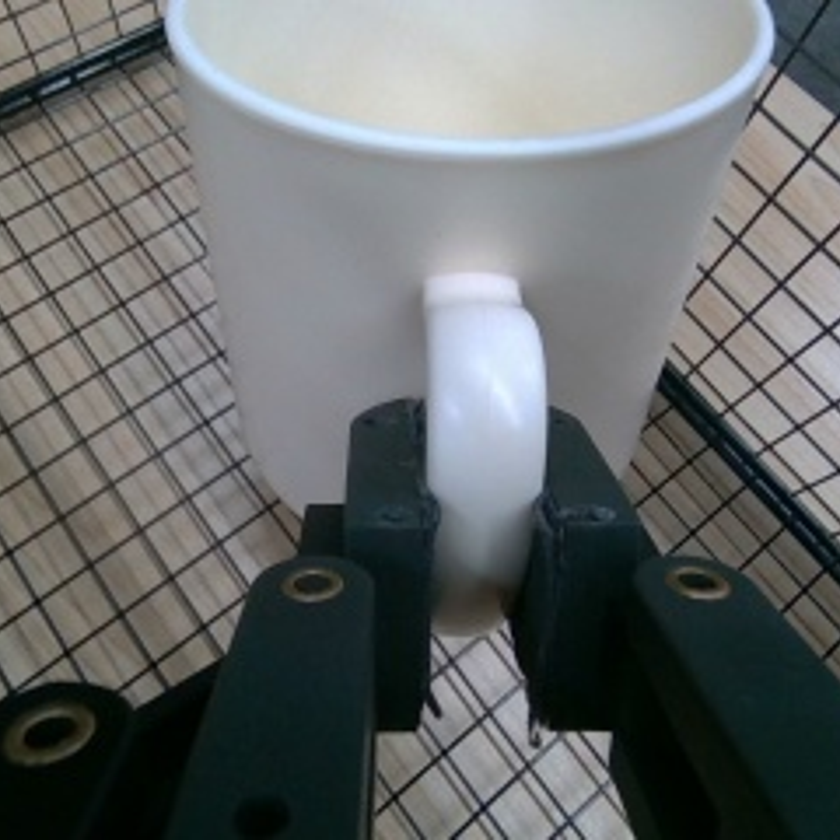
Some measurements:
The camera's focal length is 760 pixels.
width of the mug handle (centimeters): 1.2
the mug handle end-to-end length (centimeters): 4.1
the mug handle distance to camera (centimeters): 7.8
